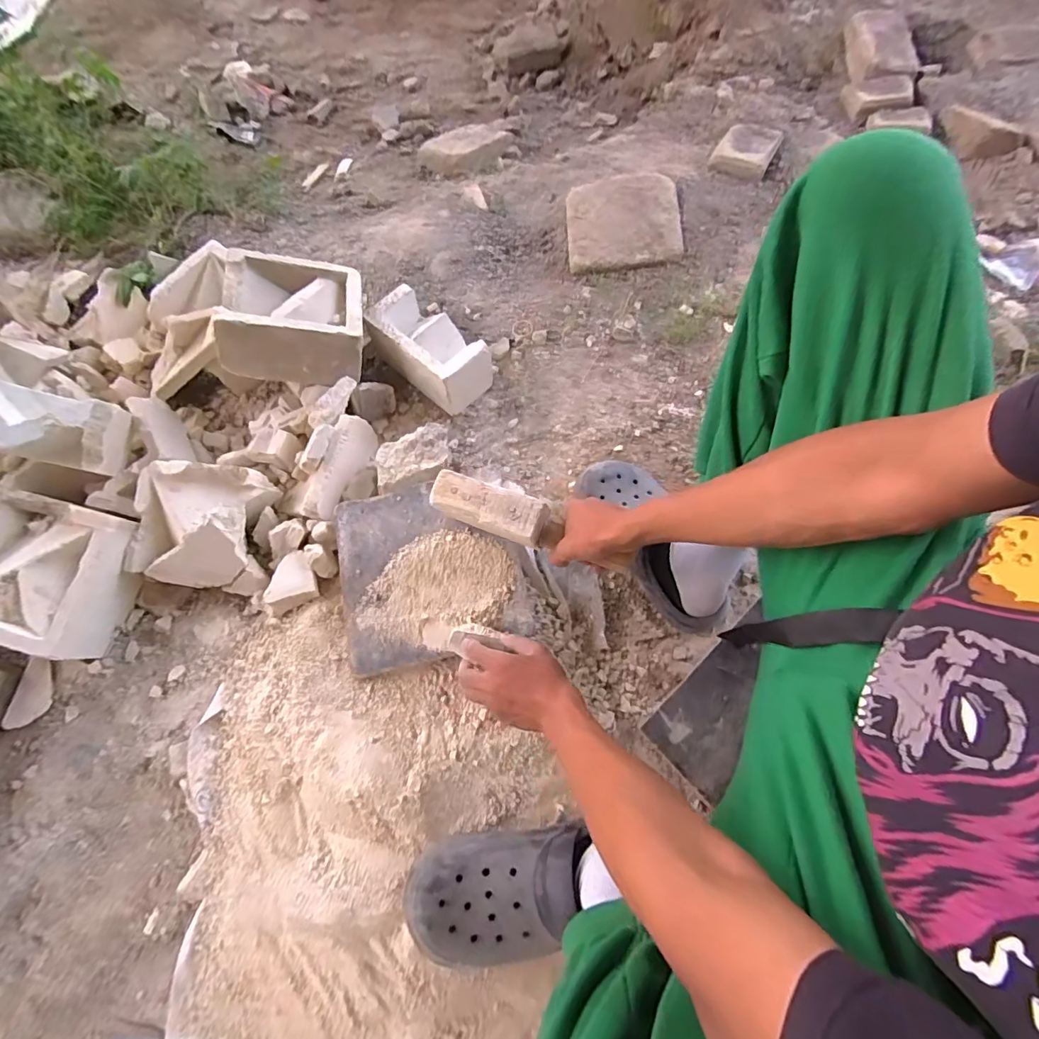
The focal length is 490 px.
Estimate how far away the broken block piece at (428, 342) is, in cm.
82.3
